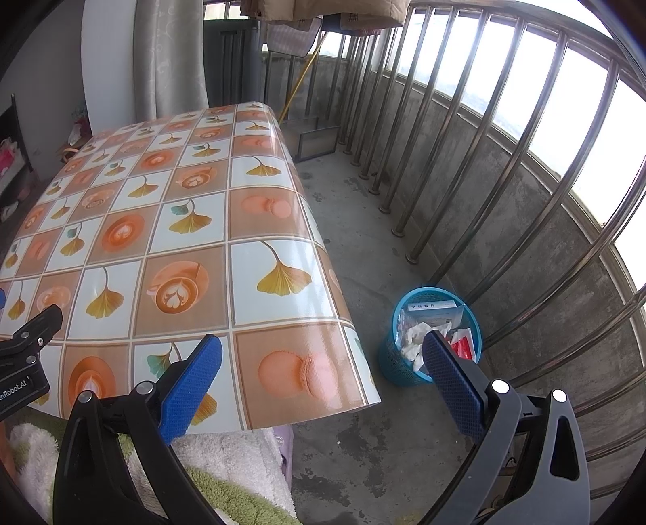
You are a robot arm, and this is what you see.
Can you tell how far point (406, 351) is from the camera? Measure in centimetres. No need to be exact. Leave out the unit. 52
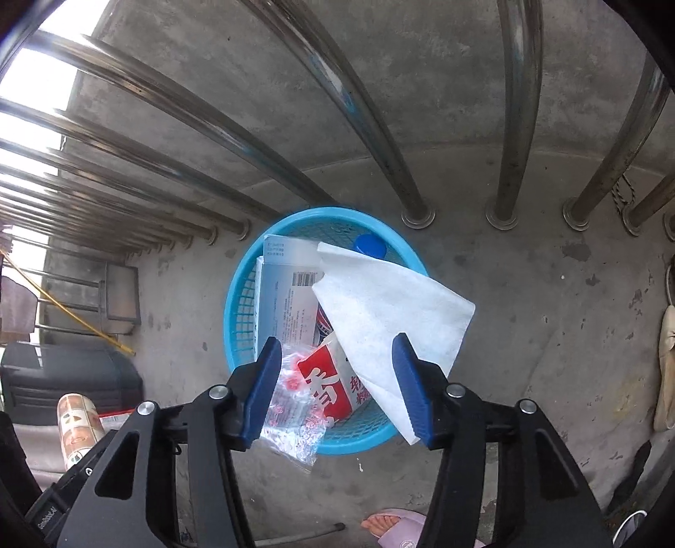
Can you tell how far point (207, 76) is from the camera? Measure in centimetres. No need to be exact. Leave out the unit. 27
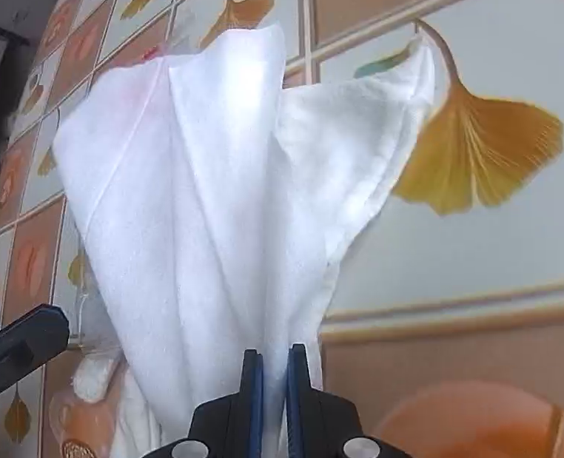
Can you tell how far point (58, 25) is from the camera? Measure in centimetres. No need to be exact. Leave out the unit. 43
